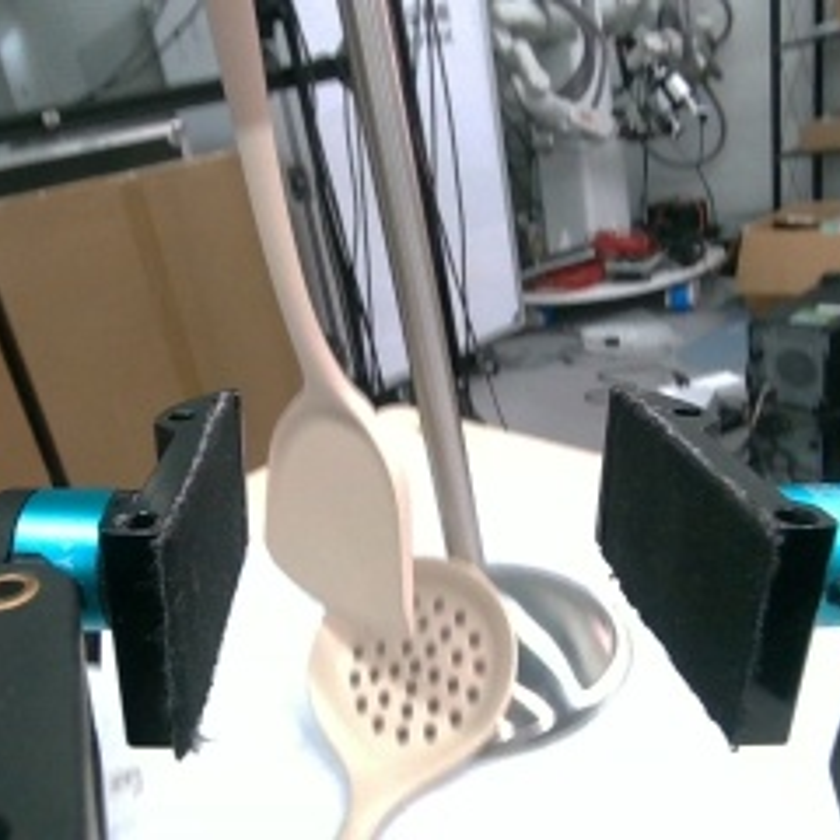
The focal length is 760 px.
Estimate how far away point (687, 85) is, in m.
2.721
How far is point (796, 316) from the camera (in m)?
1.511
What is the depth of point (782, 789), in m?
0.288
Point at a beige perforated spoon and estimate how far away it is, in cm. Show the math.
Pixel: (411, 691)
Opposite edges: (331, 738), (510, 628)
Apparent span = √((510 - 331)² + (738 - 628)²) = 210 px
Actual span ≈ 9.6 cm
Depth = focal length · actual span / apparent span = 760 · 9.6 / 210 = 34.7 cm
